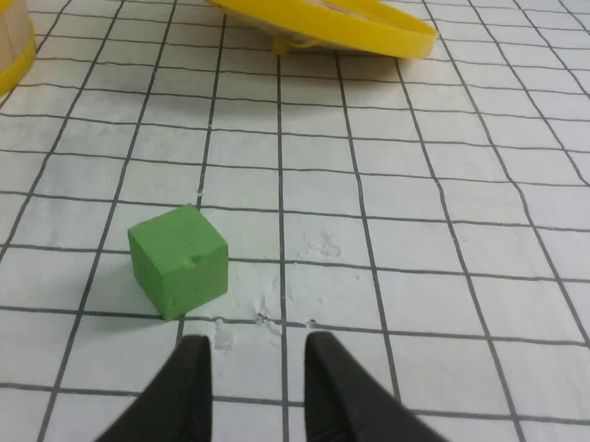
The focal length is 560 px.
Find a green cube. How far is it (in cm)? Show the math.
Pixel: (179, 261)
Opposite edges: (159, 216), (203, 305)
Span in pixels = sqrt((203 - 159)^2 + (305 - 216)^2) = 99 px
Real span ≈ 4.7 cm
Distance = focal length * real span / span in pixels = 560 * 4.7 / 99 = 26.6 cm
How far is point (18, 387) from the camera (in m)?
0.236
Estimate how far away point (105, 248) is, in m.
0.296
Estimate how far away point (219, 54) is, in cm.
46.0
